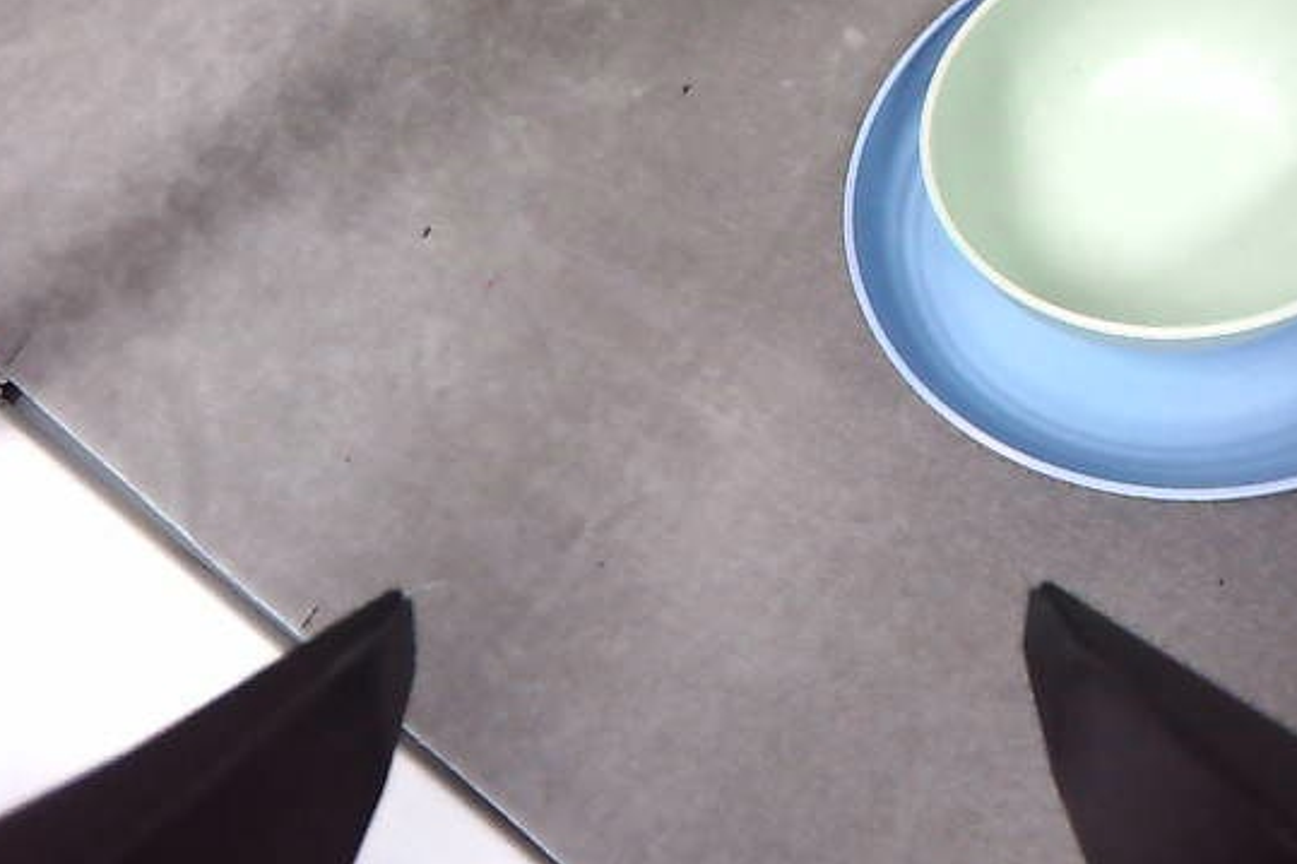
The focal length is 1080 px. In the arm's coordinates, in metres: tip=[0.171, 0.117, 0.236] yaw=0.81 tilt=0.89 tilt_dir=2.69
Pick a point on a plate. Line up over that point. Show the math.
Plate: at (1290, 407)
Spot straight below the gripper: (986, 794)
Offset right in the picture ≈ 0.097 m
Offset up in the picture ≈ 0.102 m
Picture right, in the arm's axes = (cos(yaw), sin(yaw)) = (cos(0.81), sin(0.81)) = (0.689, 0.724)
Picture up, in the arm's axes = (-sin(yaw), cos(yaw)) = (-0.724, 0.689)
Move = offset right · picture right + offset up · picture up = 0.097 · (0.689, 0.724) + 0.102 · (-0.724, 0.689) = (-0.007, 0.141) m
New position = tip + move = (0.171, 0.117) + (-0.007, 0.141) = (0.164, 0.258) m
Distance to move = √((-0.007)² + 0.141²) = 0.141 m
Lined up already (within 0.02 m)? 0.141 ≥ 0.02, so no
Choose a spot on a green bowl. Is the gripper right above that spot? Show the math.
Green bowl: at (1189, 123)
Spot straight below the gripper: (986, 794)
Offset right in the picture ≈ 0.088 m
Offset up in the picture ≈ 0.202 m
Picture right, in the arm's axes = (cos(yaw), sin(yaw)) = (cos(0.81), sin(0.81)) = (0.689, 0.724)
Picture up, in the arm's axes = (-sin(yaw), cos(yaw)) = (-0.724, 0.689)
Move = offset right · picture right + offset up · picture up = 0.088 · (0.689, 0.724) + 0.202 · (-0.724, 0.689) = (-0.086, 0.203) m
New position = tip + move = (0.171, 0.117) + (-0.086, 0.203) = (0.085, 0.320) m
Distance to move = √((-0.086)² + 0.203²) = 0.220 m
Lined up (within 0.02 m)? 0.220 ≥ 0.02, so no
